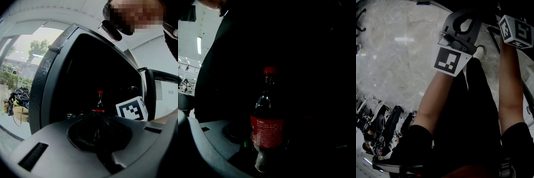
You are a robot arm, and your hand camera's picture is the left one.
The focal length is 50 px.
**Question:** Work out how far pixel (99, 40) is from the camera's viewpoint.
**Answer:** About 9.9 centimetres

**Question:** Now determine: pixel (139, 59) or pixel (142, 93), which is farther from the camera?
**Answer:** Pixel (139, 59)

**Question:** In this picture, how far from the camera is pixel (54, 68)?
**Answer:** About 7.8 centimetres

**Question:** Distance of pixel (64, 49) from the lens?
**Answer:** About 8.4 centimetres

**Question:** What's the distance to pixel (62, 54) from the camera position?
**Answer:** About 8.3 centimetres

**Question:** Find the distance between pixel (99, 40) and pixel (62, 54).
**Answer:** About 9.4 centimetres

**Question:** Could you estimate how far pixel (69, 51) is from the camera?
**Answer:** About 8.7 centimetres

**Question:** Could you tell me how far apart pixel (54, 68) and pixel (69, 51) really are?
**Answer:** About 4.5 centimetres

